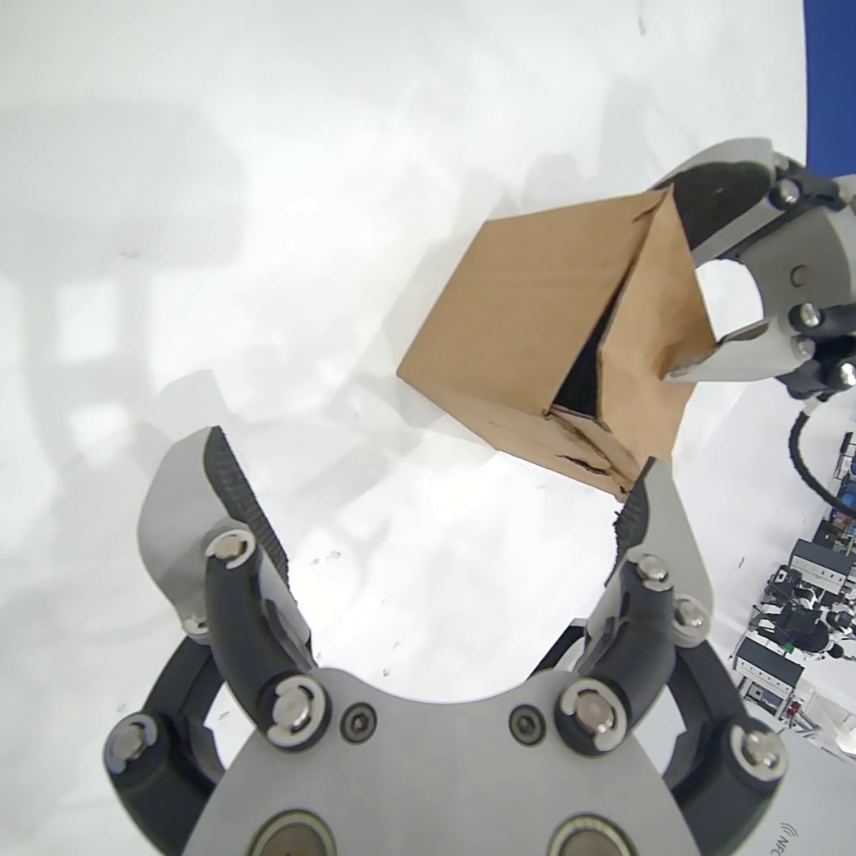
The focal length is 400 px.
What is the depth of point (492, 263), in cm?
15.4
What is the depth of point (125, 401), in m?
0.12
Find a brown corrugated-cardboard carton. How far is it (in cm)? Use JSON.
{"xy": [549, 341], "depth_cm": 12.2}
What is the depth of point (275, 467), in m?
0.15
